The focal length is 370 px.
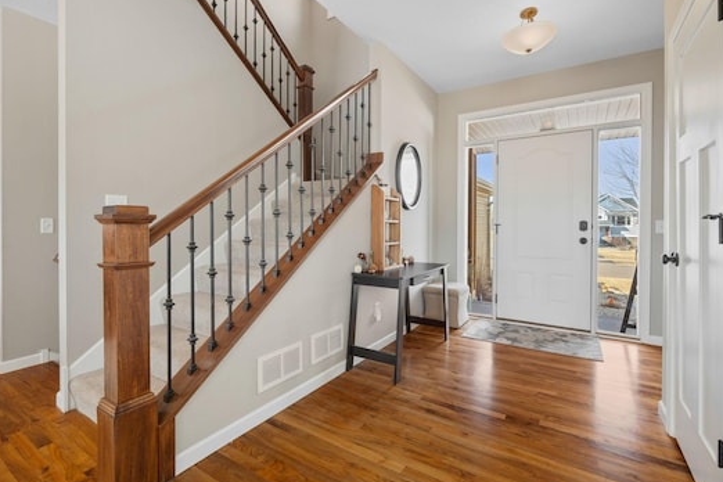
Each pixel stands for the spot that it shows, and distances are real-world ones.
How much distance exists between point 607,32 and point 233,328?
11.4ft

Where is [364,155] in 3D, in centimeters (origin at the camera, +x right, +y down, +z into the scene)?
(4, -73, 306)

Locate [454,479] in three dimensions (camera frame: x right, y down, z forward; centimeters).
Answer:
(39, 99, 157)

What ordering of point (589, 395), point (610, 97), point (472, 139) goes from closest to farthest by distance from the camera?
point (589, 395)
point (610, 97)
point (472, 139)

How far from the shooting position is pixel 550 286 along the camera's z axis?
3.68 metres

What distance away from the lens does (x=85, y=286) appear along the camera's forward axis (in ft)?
7.41

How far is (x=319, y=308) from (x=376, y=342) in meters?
0.87

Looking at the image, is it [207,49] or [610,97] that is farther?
[610,97]

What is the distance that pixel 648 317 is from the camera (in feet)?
10.4

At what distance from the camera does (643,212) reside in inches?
126

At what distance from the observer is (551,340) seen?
3.33 meters

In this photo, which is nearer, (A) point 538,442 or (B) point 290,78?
(A) point 538,442

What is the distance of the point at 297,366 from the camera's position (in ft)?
7.39

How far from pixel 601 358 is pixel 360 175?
241cm

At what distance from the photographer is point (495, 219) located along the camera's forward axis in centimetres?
398

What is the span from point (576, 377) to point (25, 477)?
9.98ft

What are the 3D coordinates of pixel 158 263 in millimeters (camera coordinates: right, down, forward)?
(-1406, 151, 2607)

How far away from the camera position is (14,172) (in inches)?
105

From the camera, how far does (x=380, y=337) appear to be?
313cm

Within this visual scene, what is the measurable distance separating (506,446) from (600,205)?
267cm

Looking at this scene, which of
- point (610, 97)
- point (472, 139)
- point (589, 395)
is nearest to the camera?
point (589, 395)

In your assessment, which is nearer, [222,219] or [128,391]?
[128,391]

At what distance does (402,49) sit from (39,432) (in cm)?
355
